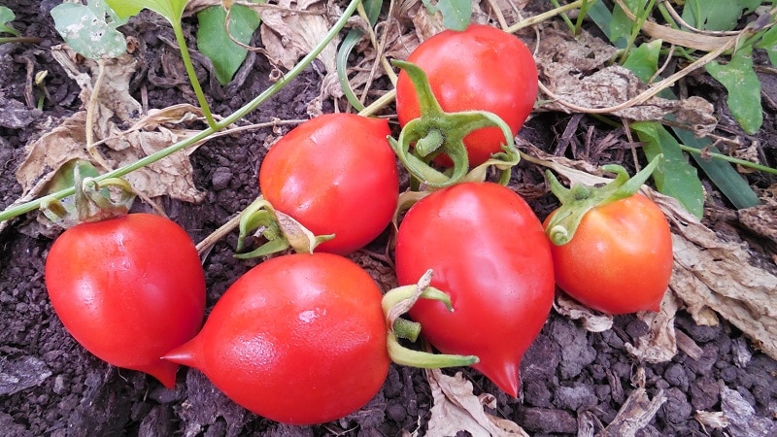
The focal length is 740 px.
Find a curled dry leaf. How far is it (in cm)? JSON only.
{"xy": [111, 135], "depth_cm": 23.2}
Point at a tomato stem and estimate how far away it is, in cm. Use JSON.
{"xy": [446, 137], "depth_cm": 20.3}
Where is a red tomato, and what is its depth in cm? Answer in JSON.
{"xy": [295, 339], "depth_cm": 17.6}
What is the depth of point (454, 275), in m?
0.188
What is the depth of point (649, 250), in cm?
20.2
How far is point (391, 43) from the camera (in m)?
0.257
